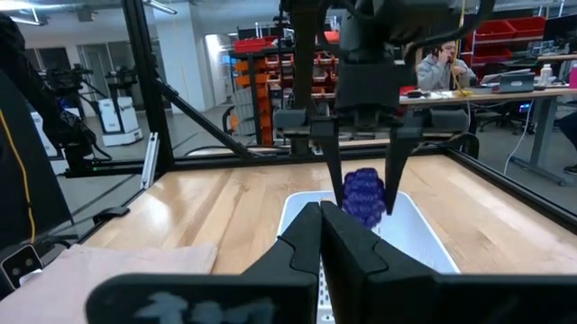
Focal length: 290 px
| camera depth of point (544,137) | 2.64 m |
| point (415,170) depth from viewpoint | 0.65 m |
| point (178,82) depth (from camera) | 4.99 m |
| camera range to point (205,49) | 4.92 m |
| point (524,134) observed depth | 3.23 m |
| camera range to point (221,40) | 4.87 m |
| point (196,71) distance from lens | 4.94 m |
